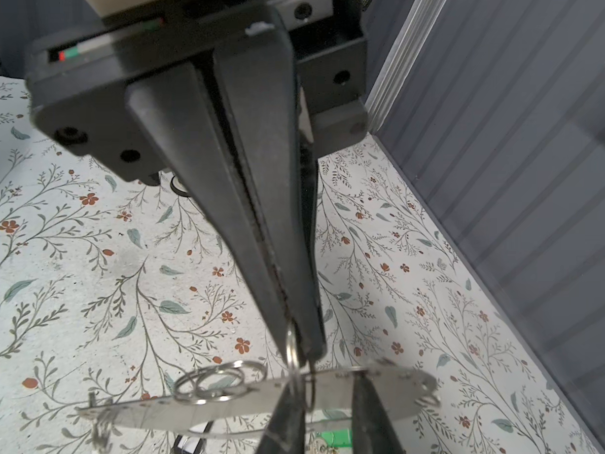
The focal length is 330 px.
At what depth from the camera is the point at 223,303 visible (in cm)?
40.1

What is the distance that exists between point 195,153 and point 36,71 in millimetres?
50

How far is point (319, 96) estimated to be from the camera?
5.00 inches

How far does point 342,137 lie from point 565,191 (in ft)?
1.720

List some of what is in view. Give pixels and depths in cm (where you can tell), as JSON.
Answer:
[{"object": "green-tagged key", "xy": [338, 436], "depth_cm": 34.5}, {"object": "small split ring", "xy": [291, 344]}, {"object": "flat keyring", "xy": [208, 398]}]

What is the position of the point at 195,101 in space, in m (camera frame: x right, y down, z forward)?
(-0.028, -0.031, 0.089)

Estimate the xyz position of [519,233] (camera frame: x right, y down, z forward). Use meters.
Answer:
(0.382, 0.011, 0.553)

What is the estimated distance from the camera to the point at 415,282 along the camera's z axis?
1.735ft

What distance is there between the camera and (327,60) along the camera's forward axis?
11.4cm

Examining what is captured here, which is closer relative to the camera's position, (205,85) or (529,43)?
(205,85)

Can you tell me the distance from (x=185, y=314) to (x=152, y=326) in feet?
0.107

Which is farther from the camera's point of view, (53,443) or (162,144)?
(53,443)

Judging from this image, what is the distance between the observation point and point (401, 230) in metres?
0.605

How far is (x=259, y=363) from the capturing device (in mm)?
354

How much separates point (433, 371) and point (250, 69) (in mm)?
447

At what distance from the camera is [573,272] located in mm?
481

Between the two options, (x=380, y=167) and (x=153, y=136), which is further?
(x=380, y=167)

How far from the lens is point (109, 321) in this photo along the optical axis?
351mm
